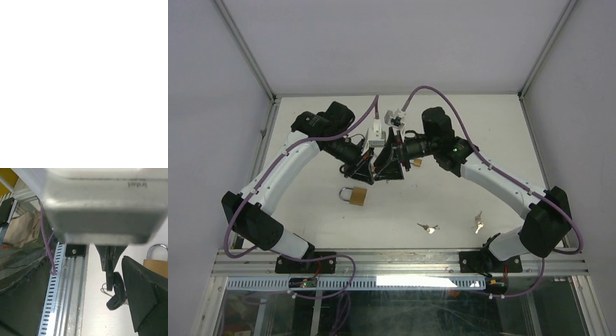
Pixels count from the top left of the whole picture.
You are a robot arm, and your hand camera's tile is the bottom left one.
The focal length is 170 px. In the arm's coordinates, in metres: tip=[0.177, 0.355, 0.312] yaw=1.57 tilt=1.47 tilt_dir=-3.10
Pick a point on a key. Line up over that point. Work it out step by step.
Key: at (115, 286)
Where the gripper would land: (137, 312)
Offset right in the picture ≈ 0.020 m, ignoring height (the point only appears left of the landing spot because of the viewpoint)
Offset up in the picture ≈ -0.020 m, ignoring height (the point only appears above the landing spot because of the viewpoint)
Picture right, in the arm's axes = (cos(yaw), sin(yaw)) = (cos(1.57), sin(1.57)) = (0.001, 1.000)
Picture up, in the arm's axes = (-sin(yaw), cos(yaw)) = (-1.000, 0.001)
Move = offset right × picture right + offset up × picture up = 0.020 × (0.001, 1.000) + (-0.020) × (-1.000, 0.001) = (0.020, 0.020) m
Goal = tip + move = (0.177, 0.355) + (0.020, 0.020) = (0.197, 0.375) m
Length of the move = √(0.020² + 0.020²) = 0.028 m
Lined up before moving (within 0.02 m)? 0.028 ≥ 0.02, so no
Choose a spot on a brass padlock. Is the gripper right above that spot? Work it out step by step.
Brass padlock: at (158, 262)
Where the gripper would land: (137, 312)
Offset right in the picture ≈ 0.071 m
Offset up in the picture ≈ 0.105 m
Picture right, in the arm's axes = (cos(yaw), sin(yaw)) = (cos(1.57), sin(1.57)) = (0.001, 1.000)
Picture up, in the arm's axes = (-sin(yaw), cos(yaw)) = (-1.000, 0.001)
Move = offset right × picture right + offset up × picture up = 0.071 × (0.001, 1.000) + 0.105 × (-1.000, 0.001) = (-0.105, 0.071) m
Goal = tip + move = (0.177, 0.355) + (-0.105, 0.071) = (0.072, 0.426) m
Length of the move = √((-0.105)² + 0.071²) = 0.127 m
Lined up (within 0.02 m)? 0.127 ≥ 0.02, so no
